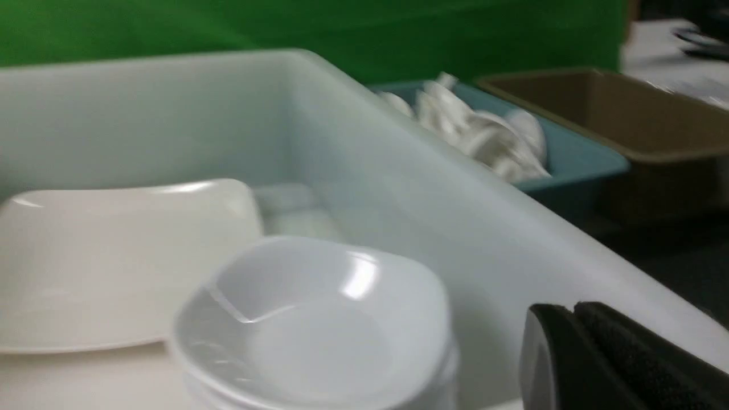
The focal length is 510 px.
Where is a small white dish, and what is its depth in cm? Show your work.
Pixel: (312, 331)
Opposite edges: (176, 319), (450, 329)
Apparent size = sqrt((450 - 176)**2 + (329 - 319)**2) = 274 px
Physical size ~ 13.3 cm
Distance = focal length * physical size / apparent size = 510 * 13.3 / 274 = 24.8 cm
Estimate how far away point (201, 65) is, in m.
0.523
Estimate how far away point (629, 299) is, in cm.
21.2
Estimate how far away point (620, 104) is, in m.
0.740
